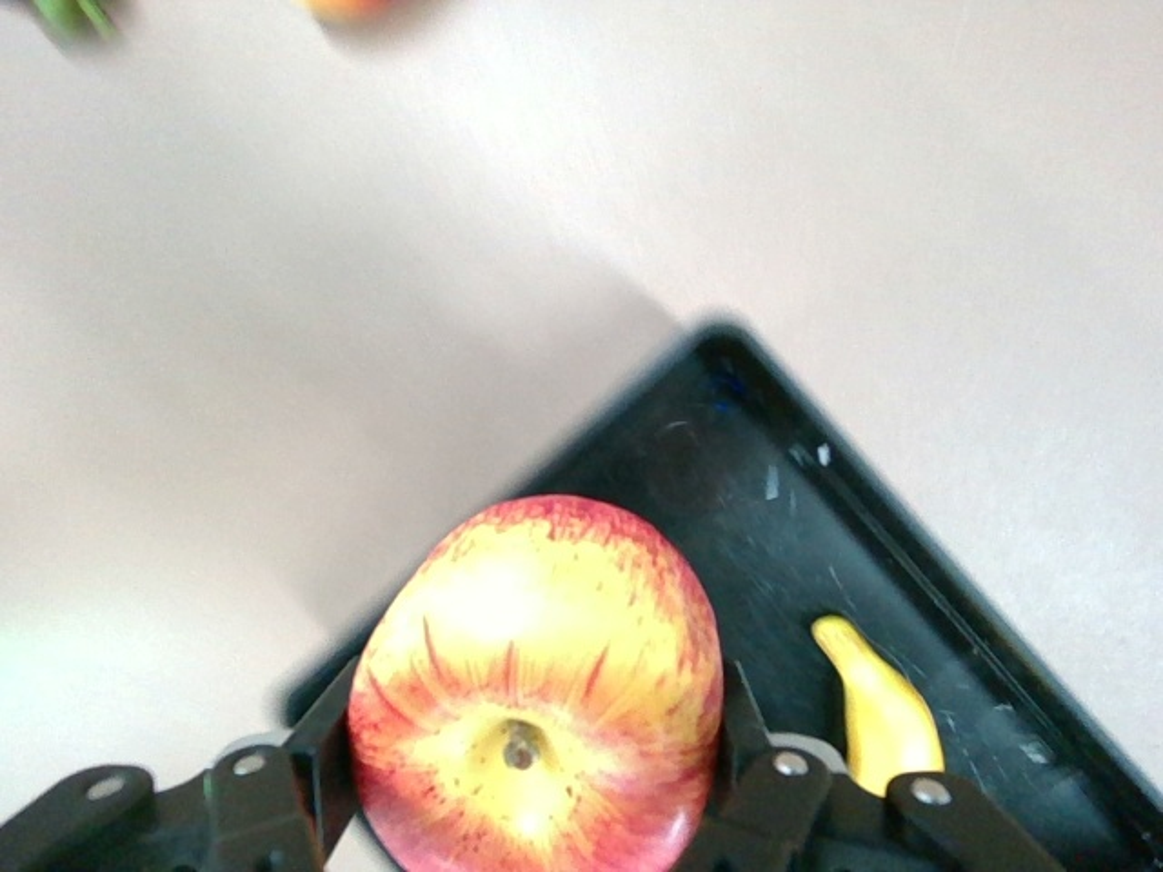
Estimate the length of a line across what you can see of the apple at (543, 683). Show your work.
Actual span ~ 6.5 cm
Edge pixels: (353, 683), (722, 683)
Span in pixels = 722 - 353 = 369 px
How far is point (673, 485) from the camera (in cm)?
33.9
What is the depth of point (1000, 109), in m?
0.298
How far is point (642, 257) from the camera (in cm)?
33.4
